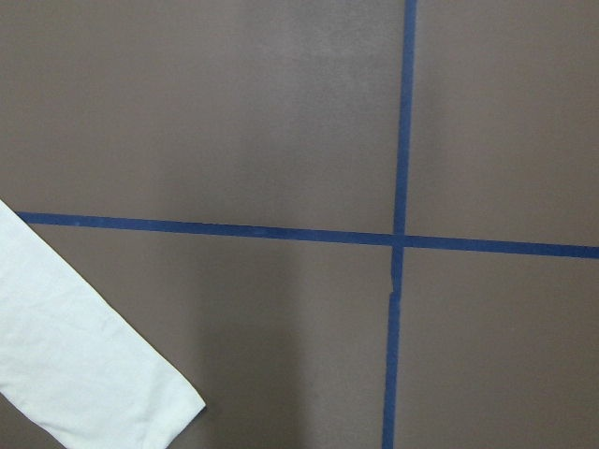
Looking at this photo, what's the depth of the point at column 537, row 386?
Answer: Roughly 36.3 centimeters from the viewpoint.
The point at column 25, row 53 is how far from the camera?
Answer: Estimated at 40.3 centimeters.
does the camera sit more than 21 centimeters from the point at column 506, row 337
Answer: yes
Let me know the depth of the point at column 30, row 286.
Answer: Depth: 39.4 centimeters.
